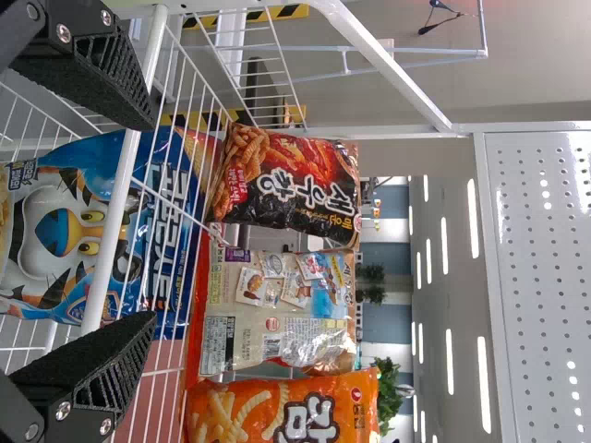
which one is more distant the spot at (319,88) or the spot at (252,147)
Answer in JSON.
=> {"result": "spot at (319,88)"}
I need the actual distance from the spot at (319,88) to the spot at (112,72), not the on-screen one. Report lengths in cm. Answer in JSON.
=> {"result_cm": 174.0}
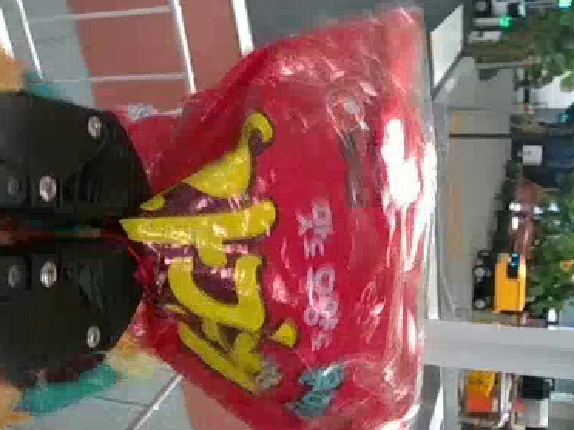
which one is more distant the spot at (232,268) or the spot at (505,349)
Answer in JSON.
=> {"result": "spot at (505,349)"}
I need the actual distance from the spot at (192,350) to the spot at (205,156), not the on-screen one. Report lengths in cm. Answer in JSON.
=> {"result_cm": 5.9}
